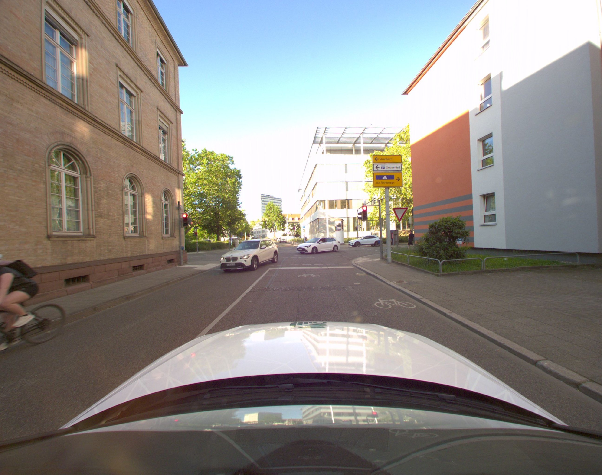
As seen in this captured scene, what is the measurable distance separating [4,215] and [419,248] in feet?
47.2

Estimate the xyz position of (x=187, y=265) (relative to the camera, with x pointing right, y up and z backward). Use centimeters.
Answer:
(-733, -183, -1399)

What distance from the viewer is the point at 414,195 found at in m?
17.0

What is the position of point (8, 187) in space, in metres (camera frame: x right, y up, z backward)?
(-7.20, 1.16, -5.47)

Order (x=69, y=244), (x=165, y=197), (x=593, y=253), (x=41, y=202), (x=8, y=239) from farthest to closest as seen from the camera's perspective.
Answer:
(x=165, y=197) > (x=593, y=253) > (x=69, y=244) > (x=41, y=202) > (x=8, y=239)

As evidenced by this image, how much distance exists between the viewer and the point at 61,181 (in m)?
7.08

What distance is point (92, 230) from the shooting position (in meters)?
7.82

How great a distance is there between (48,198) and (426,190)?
1824 cm

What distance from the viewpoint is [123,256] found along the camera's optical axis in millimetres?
9305

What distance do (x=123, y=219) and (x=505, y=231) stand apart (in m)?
16.6

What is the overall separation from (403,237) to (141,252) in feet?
115

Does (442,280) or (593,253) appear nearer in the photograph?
(442,280)

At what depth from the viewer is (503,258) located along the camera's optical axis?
8552 mm

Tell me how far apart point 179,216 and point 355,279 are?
37.9 ft

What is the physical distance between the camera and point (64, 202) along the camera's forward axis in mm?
7104

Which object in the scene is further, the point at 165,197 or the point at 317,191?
the point at 317,191

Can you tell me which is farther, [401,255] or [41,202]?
[401,255]

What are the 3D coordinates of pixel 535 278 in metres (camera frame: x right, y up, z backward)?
(6.42, -1.16, -6.29)

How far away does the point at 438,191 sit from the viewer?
14.4 metres

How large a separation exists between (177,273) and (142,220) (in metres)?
3.01

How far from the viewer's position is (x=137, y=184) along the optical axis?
10.6 metres

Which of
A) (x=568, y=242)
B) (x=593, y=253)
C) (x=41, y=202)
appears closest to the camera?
(x=41, y=202)

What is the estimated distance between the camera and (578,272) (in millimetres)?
6712
